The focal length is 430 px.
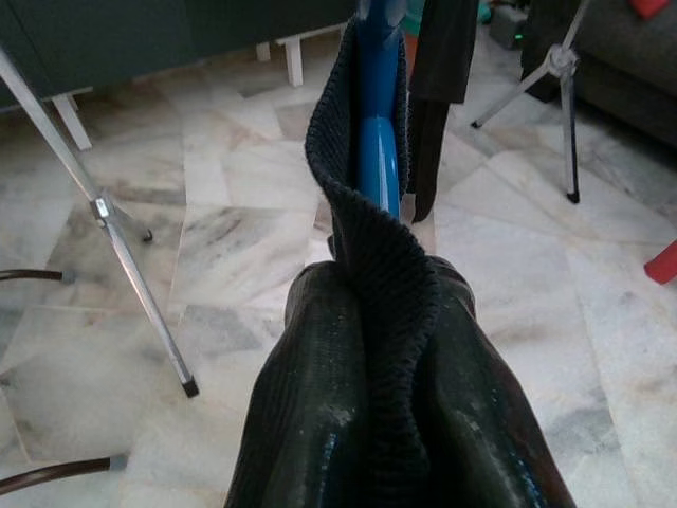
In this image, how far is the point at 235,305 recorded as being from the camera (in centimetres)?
90.6

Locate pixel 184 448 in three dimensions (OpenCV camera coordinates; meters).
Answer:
(-0.277, 0.336, 0.730)

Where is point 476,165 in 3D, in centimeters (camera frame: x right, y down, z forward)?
(37.7, -25.1, 122.6)

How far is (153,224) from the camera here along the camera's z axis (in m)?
1.05

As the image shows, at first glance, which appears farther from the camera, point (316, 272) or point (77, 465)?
point (77, 465)

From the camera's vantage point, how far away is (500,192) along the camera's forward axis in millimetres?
1158

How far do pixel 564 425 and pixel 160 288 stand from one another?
2.800 feet

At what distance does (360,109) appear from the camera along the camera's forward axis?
0.09 metres

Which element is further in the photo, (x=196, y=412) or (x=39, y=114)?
(x=196, y=412)

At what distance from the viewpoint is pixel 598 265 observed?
100.4 centimetres

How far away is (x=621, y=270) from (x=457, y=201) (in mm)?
413

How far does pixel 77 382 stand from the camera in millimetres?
797

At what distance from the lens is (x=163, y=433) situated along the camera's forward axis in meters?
0.74

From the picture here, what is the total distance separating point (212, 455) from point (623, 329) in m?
0.85

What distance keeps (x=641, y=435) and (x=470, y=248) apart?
486 millimetres

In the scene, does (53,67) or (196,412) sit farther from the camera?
(53,67)

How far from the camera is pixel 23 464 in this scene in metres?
0.71
